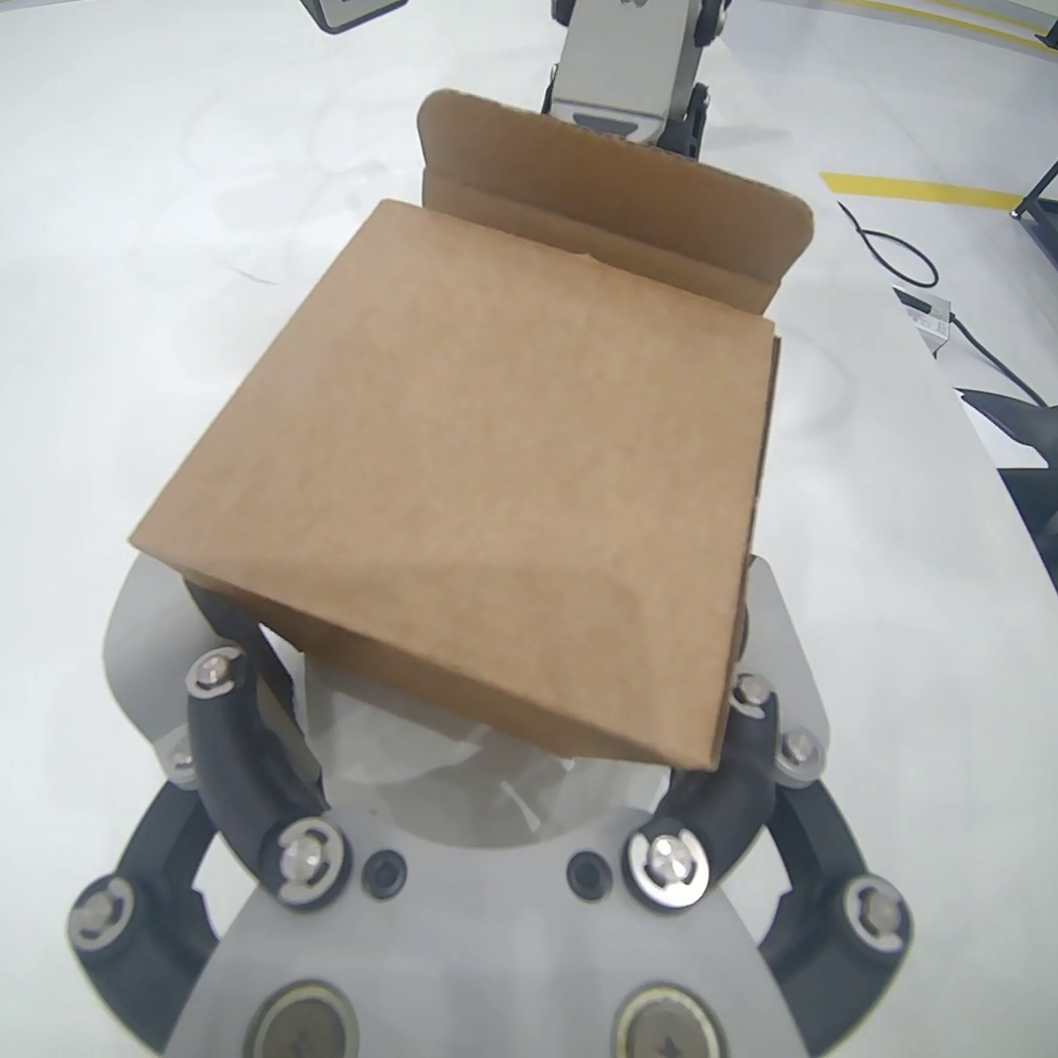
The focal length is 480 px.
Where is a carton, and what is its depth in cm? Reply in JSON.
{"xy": [483, 484], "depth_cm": 8.3}
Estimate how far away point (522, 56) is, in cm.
29.2
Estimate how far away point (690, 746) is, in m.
0.069
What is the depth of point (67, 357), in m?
0.169
